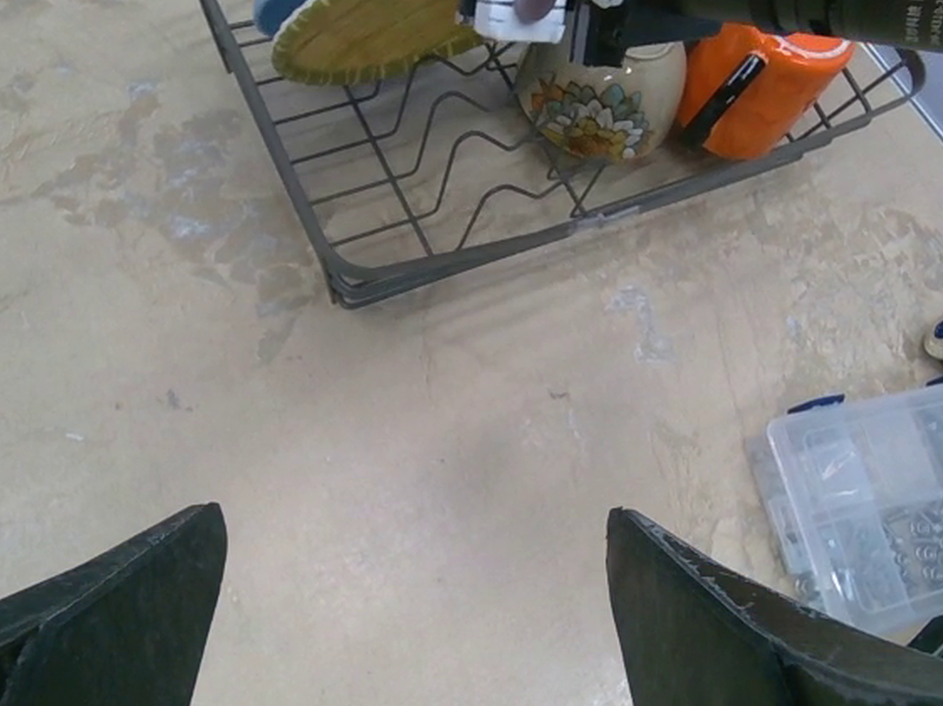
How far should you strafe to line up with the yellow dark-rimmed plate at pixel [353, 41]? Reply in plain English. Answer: Probably 0.043 m left.
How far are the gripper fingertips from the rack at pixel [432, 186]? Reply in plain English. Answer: Around 0.367 m to the rack.
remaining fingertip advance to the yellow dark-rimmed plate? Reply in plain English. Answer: 0.307 m from the fingertips.
